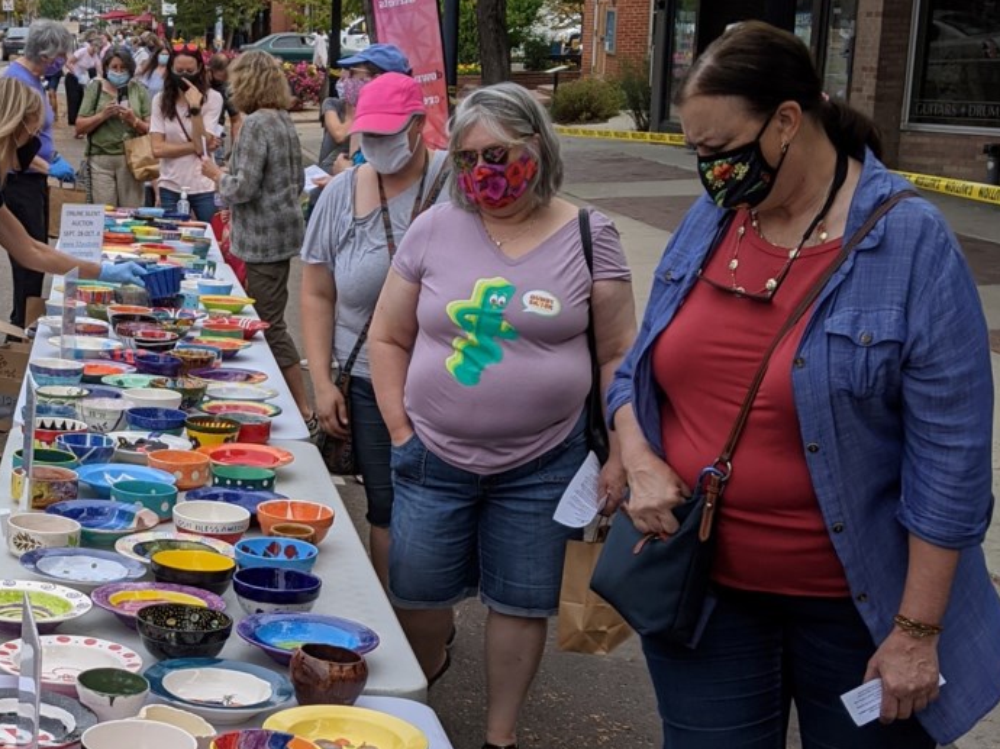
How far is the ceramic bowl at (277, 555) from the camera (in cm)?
396.1
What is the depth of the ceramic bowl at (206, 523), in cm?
406.2
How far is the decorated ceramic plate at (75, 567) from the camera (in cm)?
376.6
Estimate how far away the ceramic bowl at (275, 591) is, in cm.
361.5
